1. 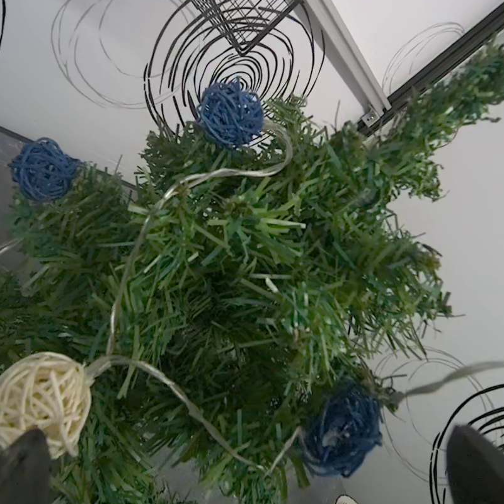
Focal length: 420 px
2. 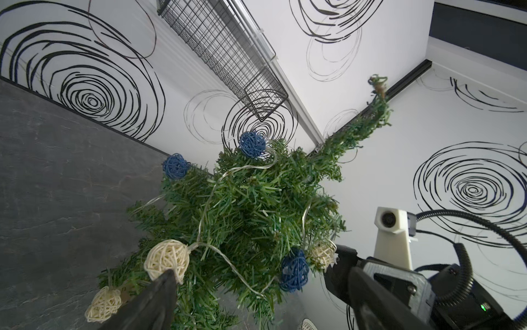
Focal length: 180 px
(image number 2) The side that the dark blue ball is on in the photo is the left.
